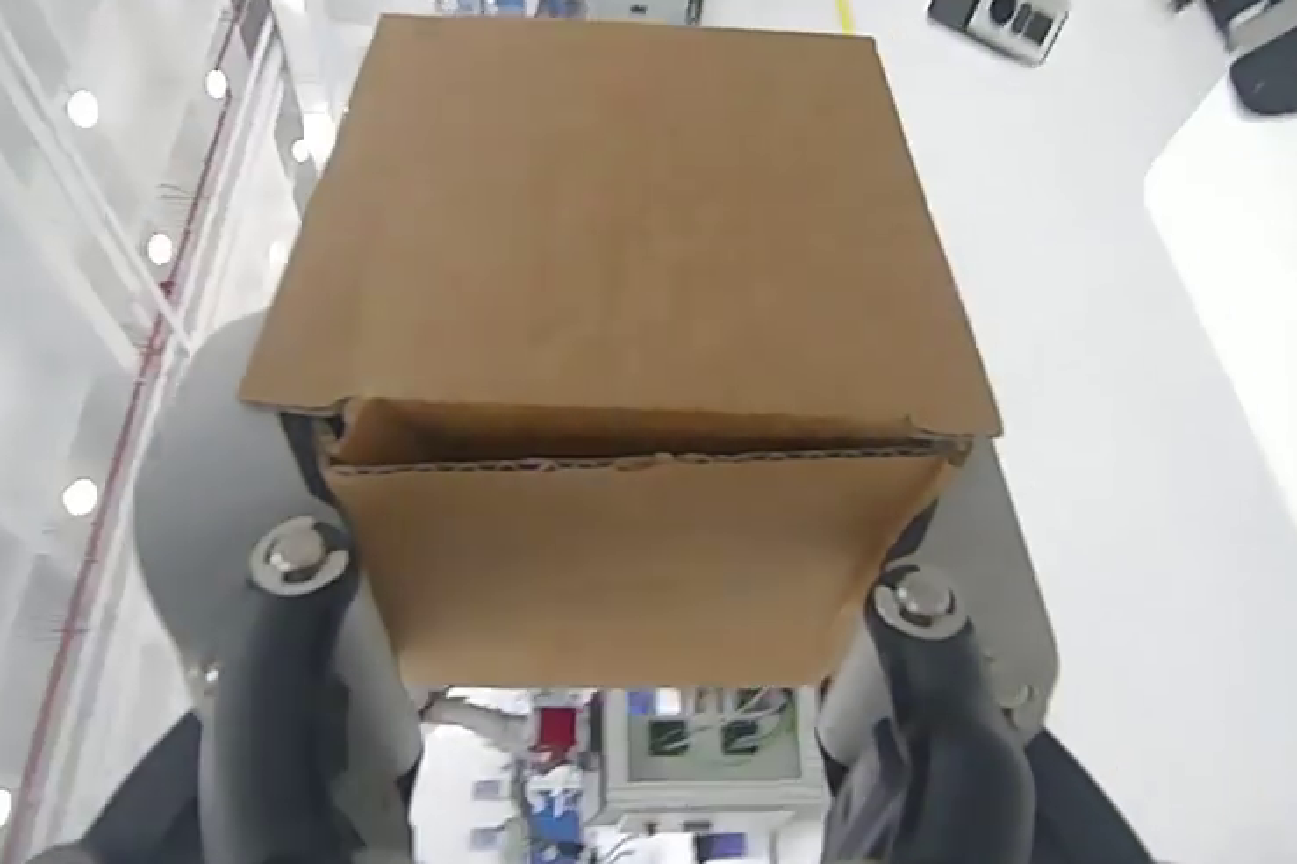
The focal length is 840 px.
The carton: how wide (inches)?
3.3 in
